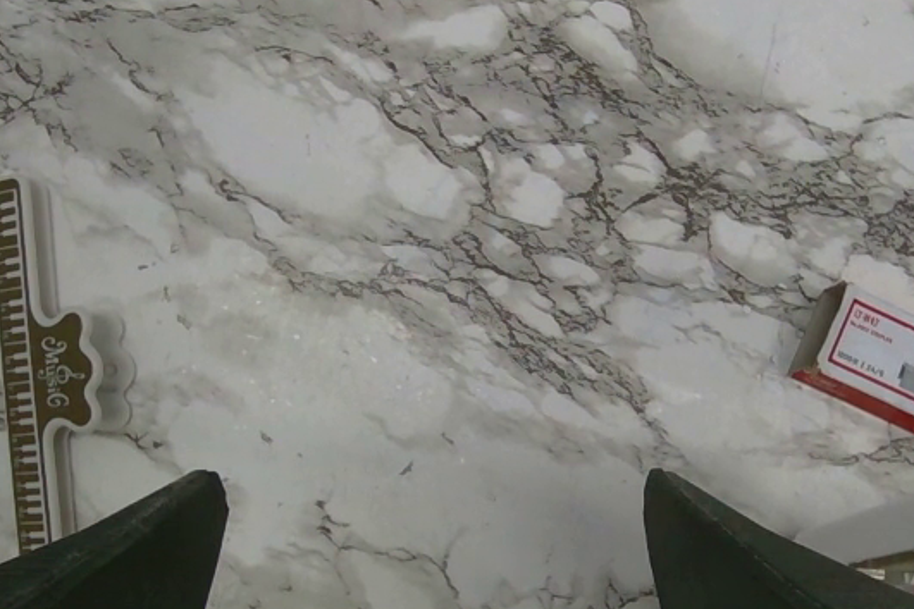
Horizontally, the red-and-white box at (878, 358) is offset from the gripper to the right.
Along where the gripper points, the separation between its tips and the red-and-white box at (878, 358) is 11.2 cm.
